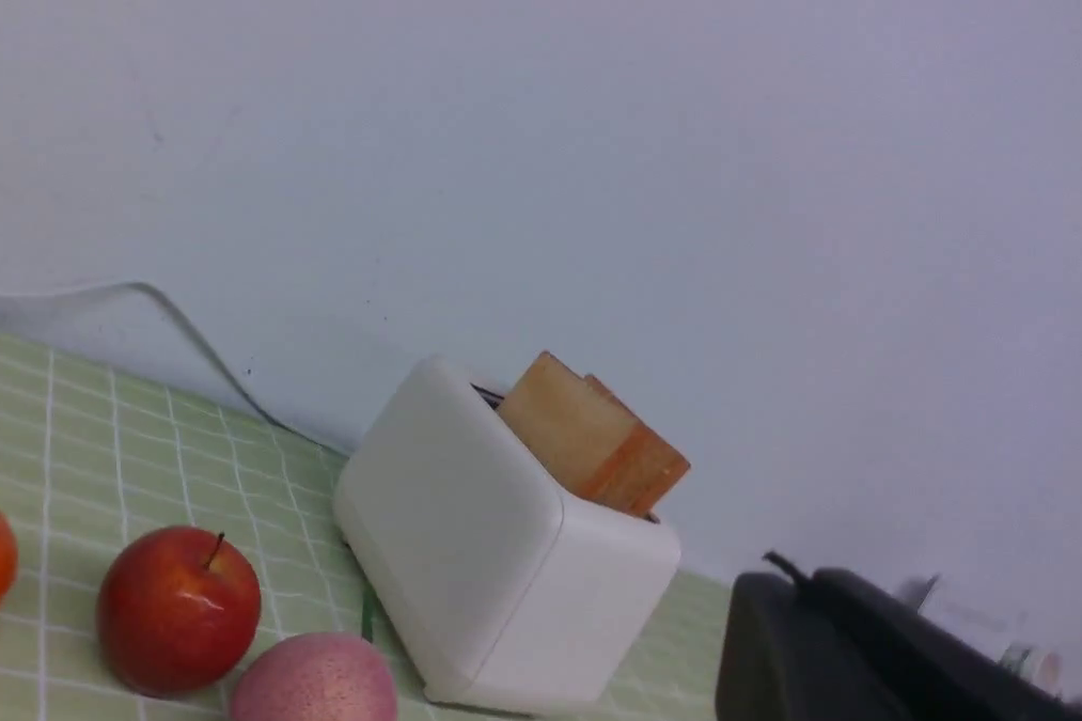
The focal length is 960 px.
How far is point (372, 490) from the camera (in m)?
0.698
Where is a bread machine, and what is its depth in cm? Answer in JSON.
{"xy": [479, 555], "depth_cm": 58.5}
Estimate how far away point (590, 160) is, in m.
0.863
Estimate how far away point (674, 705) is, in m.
0.795
